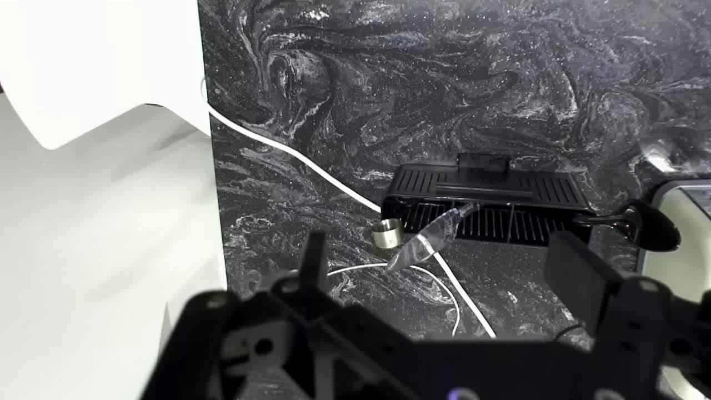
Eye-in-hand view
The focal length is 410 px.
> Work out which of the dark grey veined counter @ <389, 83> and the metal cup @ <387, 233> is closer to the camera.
the metal cup
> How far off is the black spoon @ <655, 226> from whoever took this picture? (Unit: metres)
0.431 metres
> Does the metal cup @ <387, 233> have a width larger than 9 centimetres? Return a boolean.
false
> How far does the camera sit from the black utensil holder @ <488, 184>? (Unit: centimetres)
54.1 centimetres
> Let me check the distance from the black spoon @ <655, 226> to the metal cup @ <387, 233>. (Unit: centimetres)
28.6 centimetres
